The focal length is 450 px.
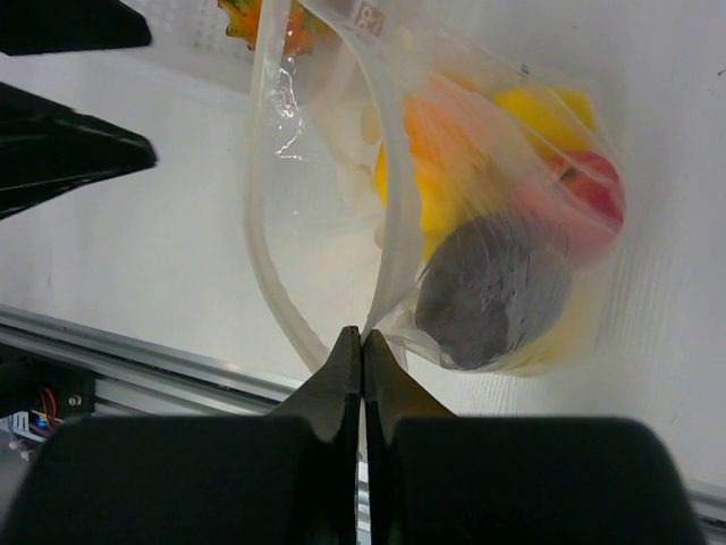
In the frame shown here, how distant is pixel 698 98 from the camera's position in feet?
1.012

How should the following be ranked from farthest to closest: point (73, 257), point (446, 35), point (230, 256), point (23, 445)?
point (23, 445) → point (73, 257) → point (230, 256) → point (446, 35)

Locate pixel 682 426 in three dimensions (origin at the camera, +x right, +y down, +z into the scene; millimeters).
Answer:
(239, 113, 333)

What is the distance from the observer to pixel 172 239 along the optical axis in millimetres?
469

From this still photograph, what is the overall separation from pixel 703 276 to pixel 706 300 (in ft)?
0.058

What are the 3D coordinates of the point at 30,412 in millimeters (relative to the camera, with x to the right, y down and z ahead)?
(-439, 176, 570)

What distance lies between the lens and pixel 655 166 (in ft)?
1.054

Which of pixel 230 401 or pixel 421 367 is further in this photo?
pixel 230 401

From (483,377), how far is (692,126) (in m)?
0.242

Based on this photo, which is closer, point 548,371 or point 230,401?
point 548,371

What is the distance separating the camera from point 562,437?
3.3 centimetres

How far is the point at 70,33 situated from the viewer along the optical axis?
20.8 cm

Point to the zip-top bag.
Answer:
(323,216)

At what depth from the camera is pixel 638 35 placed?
31.6cm

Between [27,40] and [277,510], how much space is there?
264 millimetres

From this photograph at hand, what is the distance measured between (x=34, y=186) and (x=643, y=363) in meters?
0.392

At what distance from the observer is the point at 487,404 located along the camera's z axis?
0.380m

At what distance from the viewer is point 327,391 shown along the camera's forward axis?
9.0 centimetres
